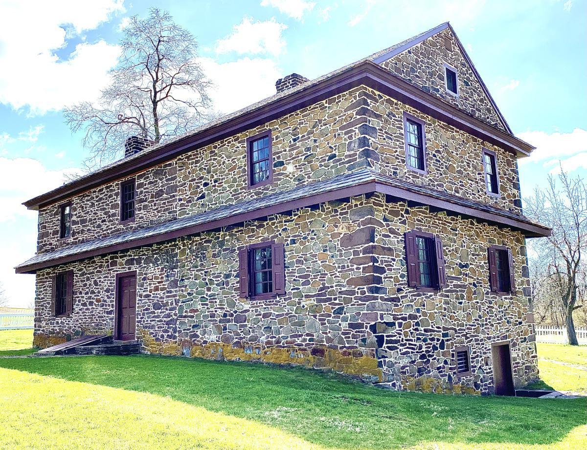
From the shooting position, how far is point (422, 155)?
1272 cm

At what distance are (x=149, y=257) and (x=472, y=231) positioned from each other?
931cm

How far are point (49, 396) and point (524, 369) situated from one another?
12.3 meters

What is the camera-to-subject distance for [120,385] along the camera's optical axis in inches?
378

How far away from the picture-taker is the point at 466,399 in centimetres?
1044

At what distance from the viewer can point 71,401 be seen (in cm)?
809

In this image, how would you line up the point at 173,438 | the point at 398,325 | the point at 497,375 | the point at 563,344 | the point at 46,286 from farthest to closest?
the point at 563,344 > the point at 46,286 > the point at 497,375 > the point at 398,325 > the point at 173,438

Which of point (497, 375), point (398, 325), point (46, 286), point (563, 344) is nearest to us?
point (398, 325)

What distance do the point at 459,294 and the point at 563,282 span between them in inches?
799

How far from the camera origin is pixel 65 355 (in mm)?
14672

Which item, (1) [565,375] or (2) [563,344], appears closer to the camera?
(1) [565,375]

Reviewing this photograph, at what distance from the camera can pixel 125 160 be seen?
1744cm

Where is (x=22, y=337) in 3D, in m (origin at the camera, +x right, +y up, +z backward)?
(-12.26, -5.11, -23.59)

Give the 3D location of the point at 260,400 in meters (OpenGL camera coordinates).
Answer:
(-0.53, -2.83, -8.40)

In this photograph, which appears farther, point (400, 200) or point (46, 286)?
point (46, 286)

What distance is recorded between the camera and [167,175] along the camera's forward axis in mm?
16156

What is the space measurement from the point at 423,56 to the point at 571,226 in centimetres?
1926

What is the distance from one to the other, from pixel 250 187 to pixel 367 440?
8087mm

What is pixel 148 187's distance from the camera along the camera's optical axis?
54.9 feet

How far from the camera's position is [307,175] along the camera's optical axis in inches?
476

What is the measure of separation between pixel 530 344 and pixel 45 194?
18016 mm

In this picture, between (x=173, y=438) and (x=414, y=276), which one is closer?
(x=173, y=438)

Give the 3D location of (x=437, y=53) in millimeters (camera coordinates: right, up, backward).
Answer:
(4003, 4784, -14500)
